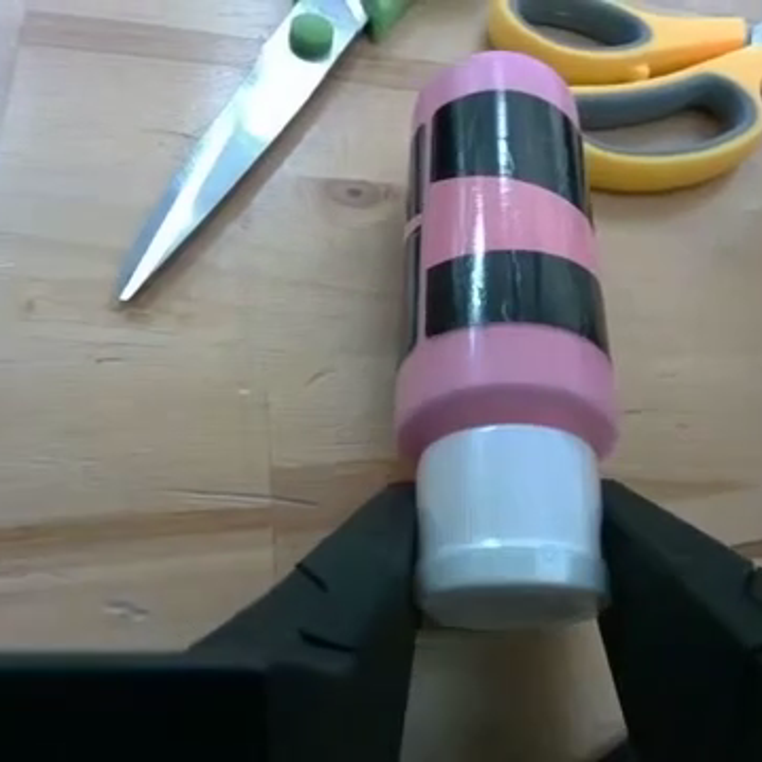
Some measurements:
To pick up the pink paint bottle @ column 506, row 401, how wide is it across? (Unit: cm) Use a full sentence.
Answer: The pink paint bottle @ column 506, row 401 measures 3.1 cm across.
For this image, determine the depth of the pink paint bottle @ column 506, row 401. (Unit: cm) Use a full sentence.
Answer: The pink paint bottle @ column 506, row 401 lies at roughly 9.3 cm from the camera.
